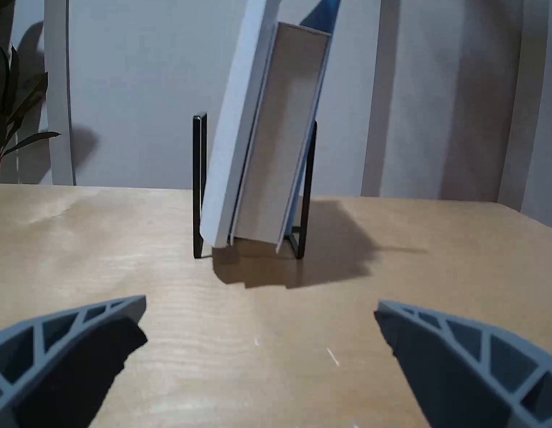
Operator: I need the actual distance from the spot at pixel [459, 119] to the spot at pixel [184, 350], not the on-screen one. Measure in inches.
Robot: 69.2
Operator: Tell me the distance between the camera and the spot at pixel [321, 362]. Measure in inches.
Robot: 8.3
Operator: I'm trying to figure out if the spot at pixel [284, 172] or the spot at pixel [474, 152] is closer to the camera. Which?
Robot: spot at pixel [284, 172]
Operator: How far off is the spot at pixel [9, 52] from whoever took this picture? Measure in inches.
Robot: 47.2
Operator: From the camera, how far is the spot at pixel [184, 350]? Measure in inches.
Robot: 8.5
